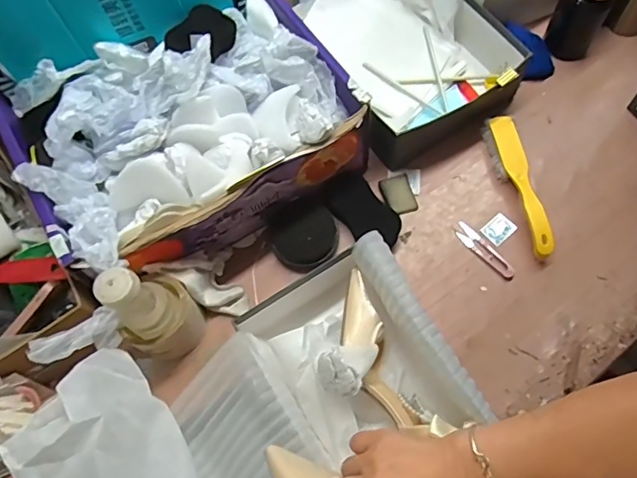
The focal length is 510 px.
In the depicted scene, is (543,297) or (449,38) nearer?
(543,297)

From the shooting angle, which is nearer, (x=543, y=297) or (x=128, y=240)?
(x=128, y=240)

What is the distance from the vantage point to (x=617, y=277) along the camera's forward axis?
2.180ft

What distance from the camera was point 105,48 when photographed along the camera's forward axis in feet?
2.22

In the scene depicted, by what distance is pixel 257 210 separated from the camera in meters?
0.68

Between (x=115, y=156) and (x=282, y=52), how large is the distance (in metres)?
0.24

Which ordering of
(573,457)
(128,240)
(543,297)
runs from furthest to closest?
1. (543,297)
2. (128,240)
3. (573,457)

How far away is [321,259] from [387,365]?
0.562 feet

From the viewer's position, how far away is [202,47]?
0.62 m

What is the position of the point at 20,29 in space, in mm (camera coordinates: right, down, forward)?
(-358, -254, 651)

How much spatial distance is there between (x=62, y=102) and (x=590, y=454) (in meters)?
0.67

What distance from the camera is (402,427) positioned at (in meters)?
0.56

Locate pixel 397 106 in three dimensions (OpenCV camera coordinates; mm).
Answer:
(126, -209, 787)

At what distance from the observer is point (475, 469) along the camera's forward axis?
0.39 m

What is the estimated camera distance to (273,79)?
0.65m

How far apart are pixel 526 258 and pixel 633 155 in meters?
0.25

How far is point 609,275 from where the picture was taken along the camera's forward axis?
26.26 inches

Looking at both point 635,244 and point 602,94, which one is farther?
point 602,94

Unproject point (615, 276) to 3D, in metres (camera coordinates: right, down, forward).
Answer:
(0.412, 0.053, 0.665)

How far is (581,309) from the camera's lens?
2.140ft

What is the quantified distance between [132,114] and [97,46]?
11.7cm

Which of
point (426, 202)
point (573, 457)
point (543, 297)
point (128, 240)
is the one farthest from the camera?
point (426, 202)

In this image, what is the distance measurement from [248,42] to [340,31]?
15.3 centimetres
